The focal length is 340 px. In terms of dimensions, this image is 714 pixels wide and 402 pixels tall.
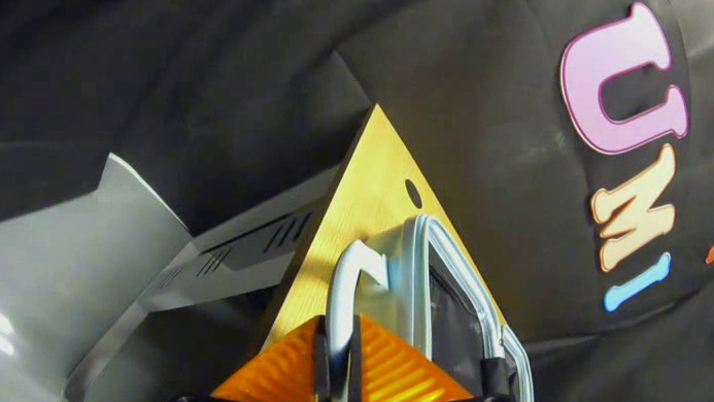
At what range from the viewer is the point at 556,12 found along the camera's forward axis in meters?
0.421

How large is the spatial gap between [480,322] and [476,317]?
12 mm

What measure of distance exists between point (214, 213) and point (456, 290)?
69.5 cm

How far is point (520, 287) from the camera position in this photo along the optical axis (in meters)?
0.807

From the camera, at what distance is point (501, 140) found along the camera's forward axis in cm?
59.5

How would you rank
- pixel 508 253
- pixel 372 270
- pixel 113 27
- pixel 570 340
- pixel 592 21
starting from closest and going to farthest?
pixel 372 270, pixel 113 27, pixel 592 21, pixel 508 253, pixel 570 340

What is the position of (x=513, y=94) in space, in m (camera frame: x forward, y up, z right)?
(0.537, 0.220, 0.296)

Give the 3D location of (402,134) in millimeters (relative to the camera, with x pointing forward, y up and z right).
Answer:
(626, 146, 89)

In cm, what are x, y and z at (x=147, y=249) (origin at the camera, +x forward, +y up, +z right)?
(75.0, -15.9, -55.7)

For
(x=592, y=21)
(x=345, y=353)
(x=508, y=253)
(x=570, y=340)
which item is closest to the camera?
(x=345, y=353)

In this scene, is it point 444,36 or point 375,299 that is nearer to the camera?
point 375,299

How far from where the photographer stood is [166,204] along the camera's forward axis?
2.726 feet

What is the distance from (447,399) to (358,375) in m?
0.030

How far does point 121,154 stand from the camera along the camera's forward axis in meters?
0.715

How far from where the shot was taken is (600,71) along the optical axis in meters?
0.463

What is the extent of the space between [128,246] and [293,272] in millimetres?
745

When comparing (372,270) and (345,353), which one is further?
(372,270)

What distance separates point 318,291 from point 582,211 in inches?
27.89

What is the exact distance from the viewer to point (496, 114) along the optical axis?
568 mm

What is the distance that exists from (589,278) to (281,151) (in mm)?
920

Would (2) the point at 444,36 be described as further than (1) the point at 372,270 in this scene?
Yes

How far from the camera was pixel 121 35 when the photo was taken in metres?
0.348

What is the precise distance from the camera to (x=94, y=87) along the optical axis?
399 mm
